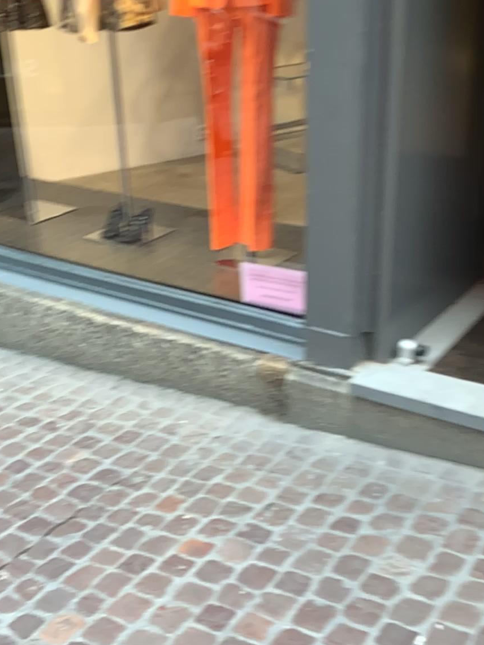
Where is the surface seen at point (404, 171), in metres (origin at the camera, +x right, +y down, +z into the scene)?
(0.53, -0.49, 2.96)

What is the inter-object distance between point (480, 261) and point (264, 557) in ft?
5.78

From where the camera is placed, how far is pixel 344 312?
2958 mm

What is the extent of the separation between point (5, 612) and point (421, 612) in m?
1.09

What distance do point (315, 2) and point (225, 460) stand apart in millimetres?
1448

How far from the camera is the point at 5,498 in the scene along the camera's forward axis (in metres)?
2.90

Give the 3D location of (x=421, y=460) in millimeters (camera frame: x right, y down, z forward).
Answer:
(570, 438, 2835)

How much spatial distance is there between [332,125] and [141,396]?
52.9 inches

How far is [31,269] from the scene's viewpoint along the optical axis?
12.9 ft

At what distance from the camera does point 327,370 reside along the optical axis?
300cm

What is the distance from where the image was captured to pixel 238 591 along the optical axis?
2.36 m

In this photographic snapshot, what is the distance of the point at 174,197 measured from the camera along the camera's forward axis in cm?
497

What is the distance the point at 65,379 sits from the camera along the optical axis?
371 cm

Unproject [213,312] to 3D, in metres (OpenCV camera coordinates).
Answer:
(-0.11, -0.04, 3.36)

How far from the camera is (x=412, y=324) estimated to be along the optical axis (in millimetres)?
3255

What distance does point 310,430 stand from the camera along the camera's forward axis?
3.07 m
